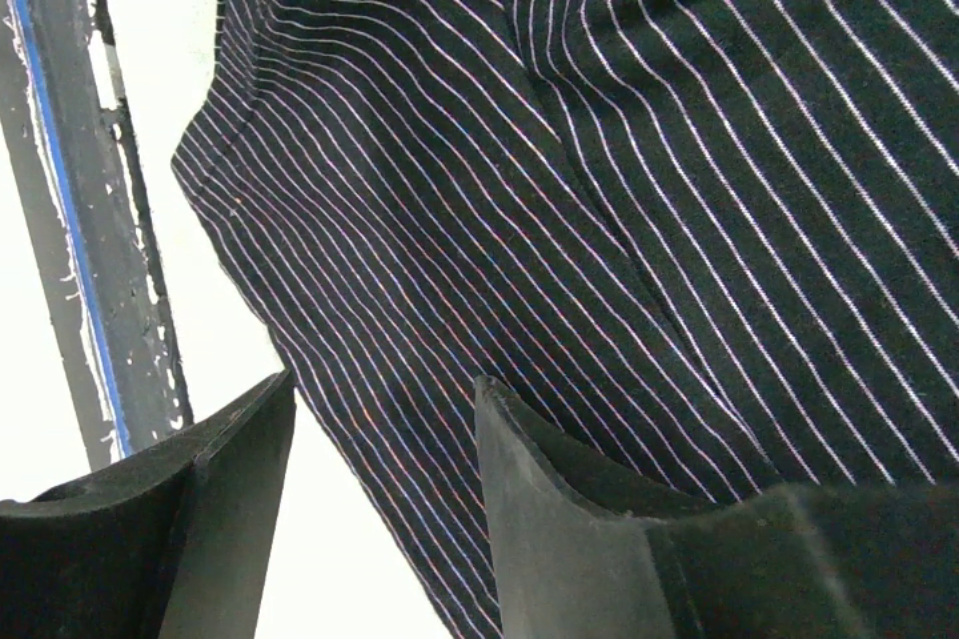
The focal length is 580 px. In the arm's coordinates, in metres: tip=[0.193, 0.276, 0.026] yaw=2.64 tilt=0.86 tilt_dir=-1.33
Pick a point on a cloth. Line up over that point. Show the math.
Cloth: pixel (600, 200)
Going straight down, the gripper lands at: (421, 371)
Gap right in the image ≈ 0.047 m
Gap up in the image ≈ 0.049 m
Image right, in the arm's axes = (cos(yaw), sin(yaw)) = (cos(2.64), sin(2.64)) = (-0.877, 0.481)
Image up, in the arm's axes = (-sin(yaw), cos(yaw)) = (-0.481, -0.877)
Move = gap right × image right + gap up × image up = 0.047 × (-0.877, 0.481) + 0.049 × (-0.481, -0.877) = (-0.065, -0.020) m
Goal = tip + move = (0.193, 0.276) + (-0.065, -0.020) = (0.128, 0.256) m
Length of the move = √((-0.065)² + (-0.020)²) = 0.068 m
Lined up before moving (within 0.02 m)? 0.068 ≥ 0.02, so no
